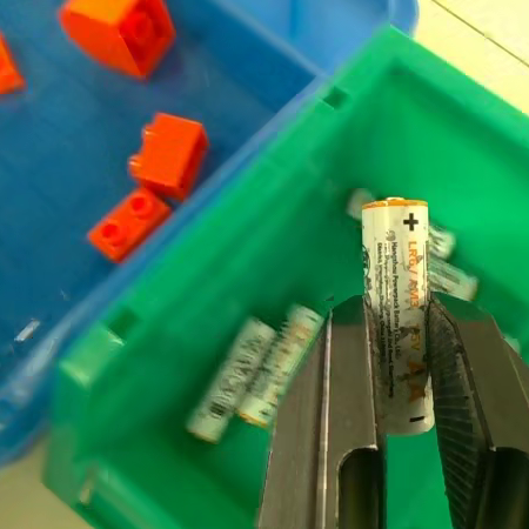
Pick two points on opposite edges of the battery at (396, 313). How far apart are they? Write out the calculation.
Physical span ≈ 4.7 cm
Opposite edges: (394, 199), (400, 434)
Apparent span = √((400 − 394)² + (434 − 199)²) = 235 px
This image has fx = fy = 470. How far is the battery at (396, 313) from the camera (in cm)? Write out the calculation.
Depth = focal length × physical span ÷ apparent span = 470 × 4.7 ÷ 235 = 9.4 cm
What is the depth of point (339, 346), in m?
0.073
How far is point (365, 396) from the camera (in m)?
0.064
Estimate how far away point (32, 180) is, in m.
0.214
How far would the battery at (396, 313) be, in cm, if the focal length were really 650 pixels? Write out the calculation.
Depth = focal length × physical span ÷ apparent span = 650 × 4.7 ÷ 235 = 13.0 cm
